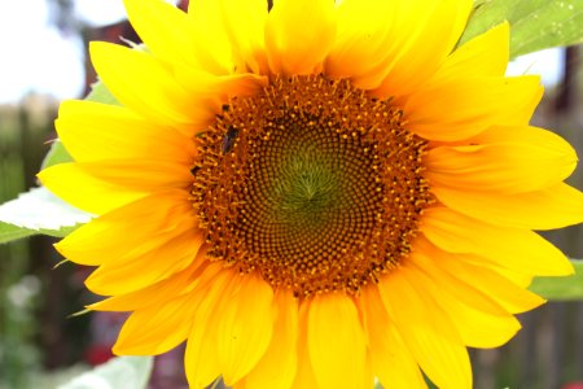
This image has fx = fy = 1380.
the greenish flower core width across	0.082 metres
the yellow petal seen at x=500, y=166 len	0.050 metres
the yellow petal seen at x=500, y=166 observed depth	0.465 metres
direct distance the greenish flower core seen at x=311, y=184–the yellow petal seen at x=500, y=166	0.075 metres
